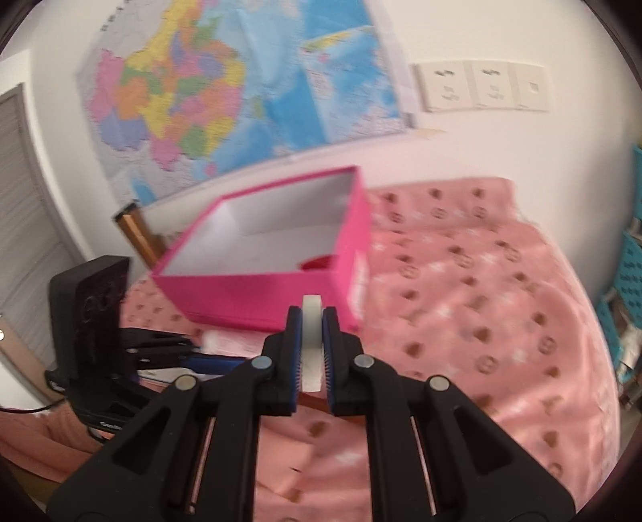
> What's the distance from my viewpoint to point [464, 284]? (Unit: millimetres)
257 mm.
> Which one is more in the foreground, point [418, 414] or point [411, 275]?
Point [418, 414].
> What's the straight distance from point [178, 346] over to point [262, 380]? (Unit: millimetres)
155 mm.
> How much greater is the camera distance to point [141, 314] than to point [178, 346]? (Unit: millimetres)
246 mm.
